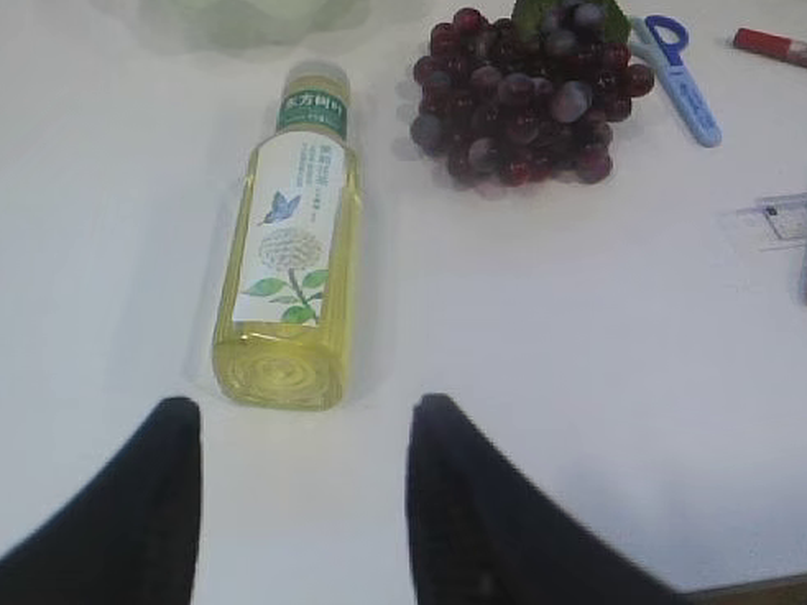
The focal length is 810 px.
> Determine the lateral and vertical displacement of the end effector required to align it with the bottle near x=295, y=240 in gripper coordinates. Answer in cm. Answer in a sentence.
The sideways and vertical offset from the gripper's axis to the bottle near x=295, y=240 is 0.1 cm left and 6.1 cm down.
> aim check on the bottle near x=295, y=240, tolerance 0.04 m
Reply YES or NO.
NO
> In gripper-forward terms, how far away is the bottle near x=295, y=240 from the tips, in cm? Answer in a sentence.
Projected onto the approach axis, the distance from the fingertips to the bottle near x=295, y=240 comes to 24.5 cm.
